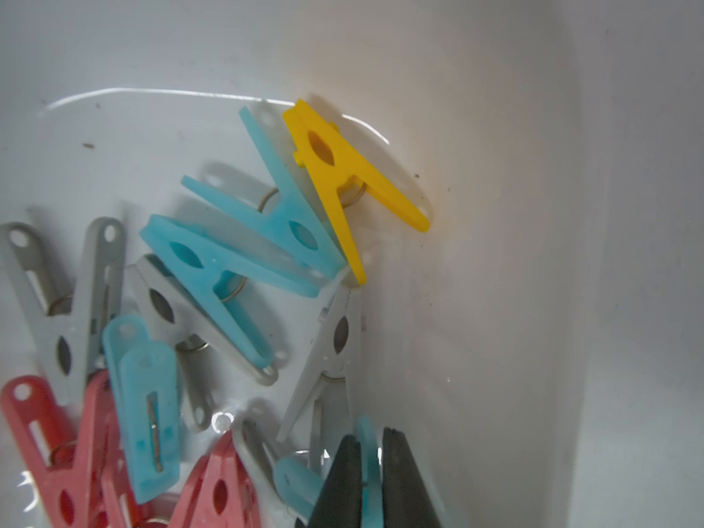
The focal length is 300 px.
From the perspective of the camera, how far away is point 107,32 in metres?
0.088

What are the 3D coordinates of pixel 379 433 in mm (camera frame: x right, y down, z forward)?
(10, 60, 112)

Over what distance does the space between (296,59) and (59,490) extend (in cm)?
15.3

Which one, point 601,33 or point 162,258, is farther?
point 601,33

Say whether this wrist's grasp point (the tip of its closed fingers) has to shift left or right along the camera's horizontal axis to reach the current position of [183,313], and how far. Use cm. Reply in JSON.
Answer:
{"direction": "left", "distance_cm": 5.4}

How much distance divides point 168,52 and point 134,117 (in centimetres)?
2.2

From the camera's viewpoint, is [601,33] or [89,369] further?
[601,33]

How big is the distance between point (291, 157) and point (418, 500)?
0.095m

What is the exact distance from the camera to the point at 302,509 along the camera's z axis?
0.094m

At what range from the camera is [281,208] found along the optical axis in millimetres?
96

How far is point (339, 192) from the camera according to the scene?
0.098 metres

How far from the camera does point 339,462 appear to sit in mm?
75

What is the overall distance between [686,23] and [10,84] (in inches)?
9.29

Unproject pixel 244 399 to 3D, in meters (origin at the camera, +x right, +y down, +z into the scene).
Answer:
(-0.038, 0.045, 0.102)

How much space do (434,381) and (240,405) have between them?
0.238 feet

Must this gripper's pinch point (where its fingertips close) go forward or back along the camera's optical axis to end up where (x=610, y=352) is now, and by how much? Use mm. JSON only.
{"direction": "forward", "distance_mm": 32}

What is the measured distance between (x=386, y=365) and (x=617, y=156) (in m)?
0.118

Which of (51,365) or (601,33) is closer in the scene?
(51,365)

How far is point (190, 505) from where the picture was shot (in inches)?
3.75

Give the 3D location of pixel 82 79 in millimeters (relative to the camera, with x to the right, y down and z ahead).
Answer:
(-83, -53, 88)

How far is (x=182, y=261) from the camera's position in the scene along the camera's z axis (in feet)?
0.299

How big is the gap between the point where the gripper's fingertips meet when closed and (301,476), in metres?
0.023

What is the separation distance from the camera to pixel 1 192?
0.088 meters

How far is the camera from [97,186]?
9.2cm

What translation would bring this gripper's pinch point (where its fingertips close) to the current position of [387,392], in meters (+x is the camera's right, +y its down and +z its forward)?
(0.013, -0.007, 0.019)
